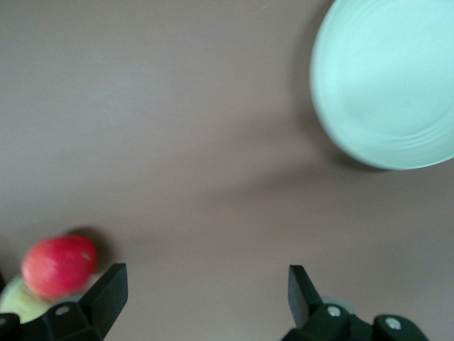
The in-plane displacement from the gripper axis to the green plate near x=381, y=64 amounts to 0.185 meters to the right and 0.163 meters up.
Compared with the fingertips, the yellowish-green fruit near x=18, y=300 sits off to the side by 0.241 meters to the left.
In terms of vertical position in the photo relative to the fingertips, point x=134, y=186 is further up.
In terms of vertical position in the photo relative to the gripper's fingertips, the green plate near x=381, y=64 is further up.
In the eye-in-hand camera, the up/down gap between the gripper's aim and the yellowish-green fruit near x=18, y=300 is 0.113 meters down.
